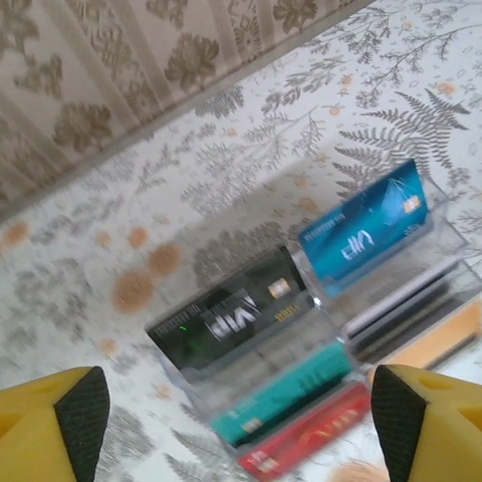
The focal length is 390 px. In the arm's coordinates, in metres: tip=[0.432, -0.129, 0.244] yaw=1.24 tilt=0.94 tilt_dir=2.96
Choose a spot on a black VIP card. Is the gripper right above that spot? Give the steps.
Black VIP card: at (262, 298)
Where the gripper would land: (294, 418)
Offset right in the image: about -0.010 m
Offset up in the image: about 0.064 m
Image right, in the arm's axes = (cos(yaw), sin(yaw)) = (cos(1.24), sin(1.24)) = (0.325, 0.946)
Image up, in the arm's axes = (-sin(yaw), cos(yaw)) = (-0.946, 0.325)
Move = offset right * image right + offset up * image up = -0.010 * (0.325, 0.946) + 0.064 * (-0.946, 0.325) = (-0.064, 0.011) m
Target = tip + move = (0.432, -0.129) + (-0.064, 0.011) = (0.368, -0.118) m
Distance to move = sqrt((-0.064)^2 + 0.011^2) = 0.065 m
Lined up (within 0.02 m)? 0.065 >= 0.02, so no
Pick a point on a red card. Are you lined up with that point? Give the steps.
Red card: at (298, 441)
Where the gripper would land: (294, 418)
Offset right in the image: about 0.000 m
Offset up in the image: about -0.013 m
Image right, in the arm's axes = (cos(yaw), sin(yaw)) = (cos(1.24), sin(1.24)) = (0.325, 0.946)
Image up, in the arm's axes = (-sin(yaw), cos(yaw)) = (-0.946, 0.325)
Move = offset right * image right + offset up * image up = 0.000 * (0.325, 0.946) + (-0.013) * (-0.946, 0.325) = (0.012, -0.004) m
Target = tip + move = (0.432, -0.129) + (0.012, -0.004) = (0.444, -0.133) m
Distance to move = sqrt(0.012^2 + (-0.004)^2) = 0.013 m
Lined up (within 0.02 m)? 0.013 < 0.02, so yes
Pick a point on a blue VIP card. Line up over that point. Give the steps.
Blue VIP card: at (365, 226)
Where the gripper would land: (294, 418)
Offset right in the image: about 0.055 m
Offset up in the image: about 0.105 m
Image right, in the arm's axes = (cos(yaw), sin(yaw)) = (cos(1.24), sin(1.24)) = (0.325, 0.946)
Image up, in the arm's axes = (-sin(yaw), cos(yaw)) = (-0.946, 0.325)
Move = offset right * image right + offset up * image up = 0.055 * (0.325, 0.946) + 0.105 * (-0.946, 0.325) = (-0.081, 0.086) m
Target = tip + move = (0.432, -0.129) + (-0.081, 0.086) = (0.351, -0.043) m
Distance to move = sqrt((-0.081)^2 + 0.086^2) = 0.118 m
Lined up before moving (within 0.02 m)? 0.118 >= 0.02, so no
